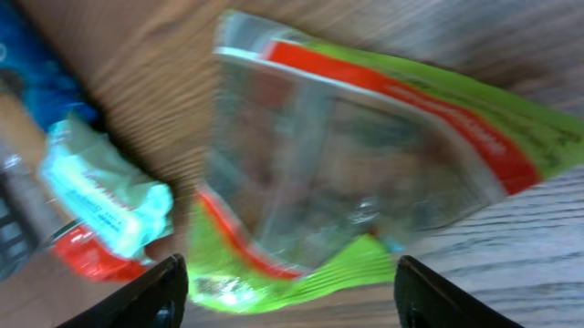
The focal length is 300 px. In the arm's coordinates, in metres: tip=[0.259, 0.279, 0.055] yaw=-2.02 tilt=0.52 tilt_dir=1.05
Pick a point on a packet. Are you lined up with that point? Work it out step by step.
Packet: pixel (370, 145)
Spot straight below the gripper: (352, 192)
Offset right in the image ≈ 0.006 m
Offset up in the image ≈ 0.025 m
Image right, in the arm's axes = (cos(yaw), sin(yaw)) = (cos(-2.02), sin(-2.02)) = (-0.434, -0.901)
Image up, in the arm's axes = (-sin(yaw), cos(yaw)) = (0.901, -0.434)
Move = offset right × image right + offset up × image up = 0.006 × (-0.434, -0.901) + 0.025 × (0.901, -0.434) = (0.020, -0.016) m
Goal = tip + move = (0.259, 0.279) + (0.020, -0.016) = (0.279, 0.263) m
Distance to move = √(0.020² + (-0.016)²) = 0.026 m
Lined up (within 0.02 m)? 0.026 ≥ 0.02, so no
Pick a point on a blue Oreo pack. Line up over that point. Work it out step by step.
Blue Oreo pack: pixel (35, 77)
Spot straight below the gripper: (352, 192)
Offset right in the image ≈ -0.246 m
Offset up in the image ≈ 0.042 m
Image right, in the arm's axes = (cos(yaw), sin(yaw)) = (cos(-2.02), sin(-2.02)) = (-0.434, -0.901)
Image up, in the arm's axes = (-sin(yaw), cos(yaw)) = (0.901, -0.434)
Move = offset right × image right + offset up × image up = -0.246 × (-0.434, -0.901) + 0.042 × (0.901, -0.434) = (0.145, 0.203) m
Goal = tip + move = (0.259, 0.279) + (0.145, 0.203) = (0.404, 0.482) m
Distance to move = √(0.145² + 0.203²) = 0.249 m
Lined up before the move (within 0.02 m)? 0.249 ≥ 0.02, so no
